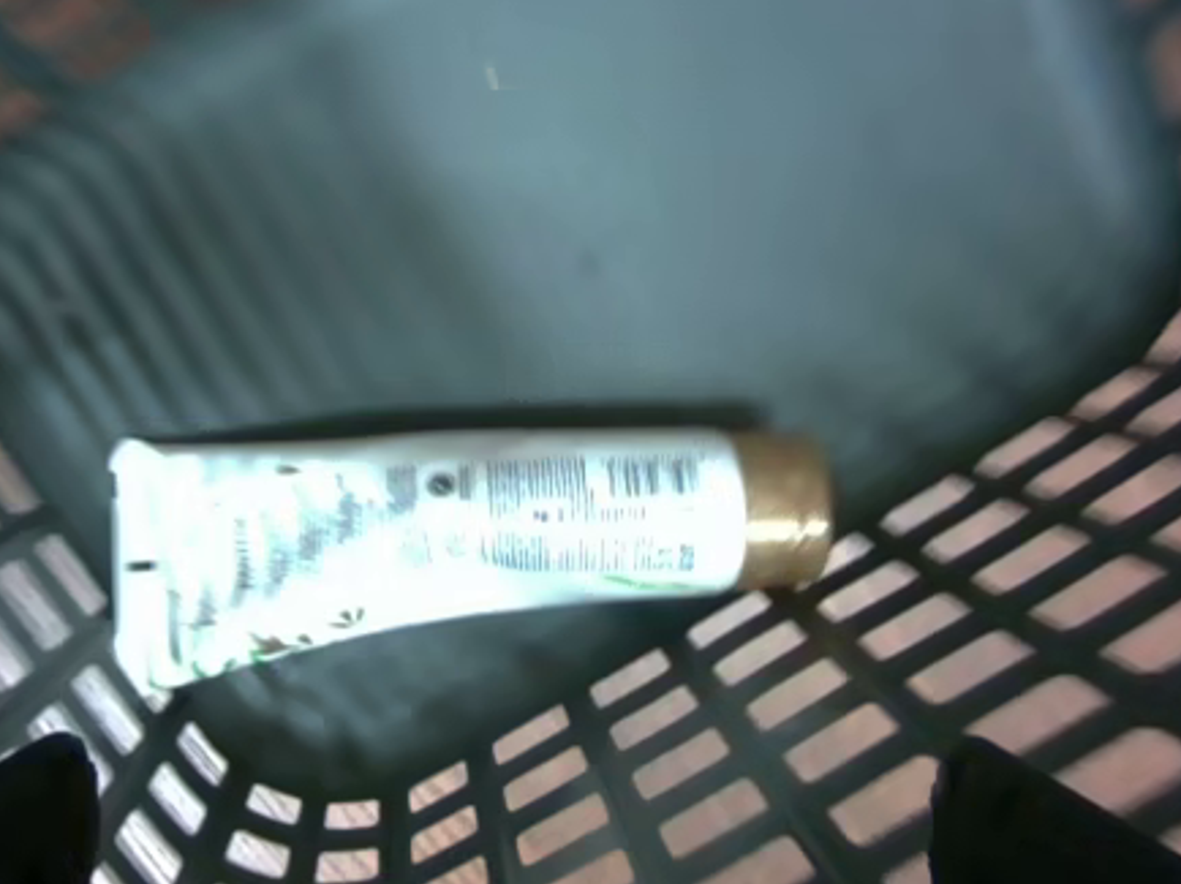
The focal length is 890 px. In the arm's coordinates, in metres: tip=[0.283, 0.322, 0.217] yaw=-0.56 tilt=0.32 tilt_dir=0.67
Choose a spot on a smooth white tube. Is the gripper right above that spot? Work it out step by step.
Smooth white tube: at (447, 537)
Where the gripper would land: (437, 505)
Error right in the picture ~ 0.002 m
Error up in the picture ~ -0.009 m
Picture right, in the arm's axes = (cos(yaw), sin(yaw)) = (cos(-0.56), sin(-0.56)) = (0.847, -0.531)
Picture up, in the arm's axes = (-sin(yaw), cos(yaw)) = (0.531, 0.847)
Move = error right * picture right + error up * picture up = 0.002 * (0.847, -0.531) + (-0.009) * (0.531, 0.847) = (-0.003, -0.009) m
New position = tip + move = (0.283, 0.322) + (-0.003, -0.009) = (0.280, 0.313) m
Distance to move = sqrt((-0.003)**2 + (-0.009)**2) = 0.009 m
Lined up (within 0.02 m)? 0.009 < 0.02, so yes
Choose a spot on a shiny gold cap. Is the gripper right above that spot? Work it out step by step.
Shiny gold cap: at (785, 507)
Where the gripper would land: (437, 505)
Error right in the picture ~ 0.097 m
Error up in the picture ~ 0.001 m
Picture right, in the arm's axes = (cos(yaw), sin(yaw)) = (cos(-0.56), sin(-0.56)) = (0.847, -0.531)
Picture up, in the arm's axes = (-sin(yaw), cos(yaw)) = (0.531, 0.847)
Move = error right * picture right + error up * picture up = 0.097 * (0.847, -0.531) + 0.001 * (0.531, 0.847) = (0.083, -0.051) m
New position = tip + move = (0.283, 0.322) + (0.083, -0.051) = (0.366, 0.271) m
Distance to move = sqrt(0.083**2 + (-0.051)**2) = 0.097 m
Lined up (within 0.02 m)? 0.097 >= 0.02, so no
